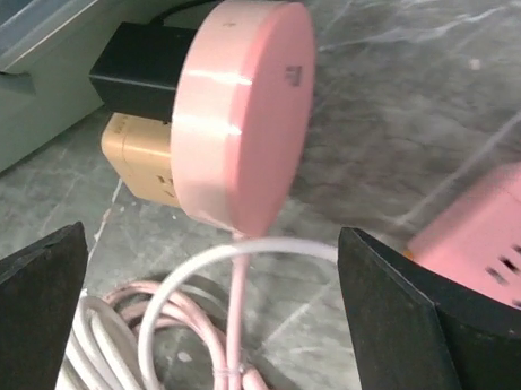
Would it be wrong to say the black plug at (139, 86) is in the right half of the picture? yes
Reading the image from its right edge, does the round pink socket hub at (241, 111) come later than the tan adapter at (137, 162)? no
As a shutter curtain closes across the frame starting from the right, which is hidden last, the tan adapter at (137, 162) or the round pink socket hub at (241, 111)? the tan adapter
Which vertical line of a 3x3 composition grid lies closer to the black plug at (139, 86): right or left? left
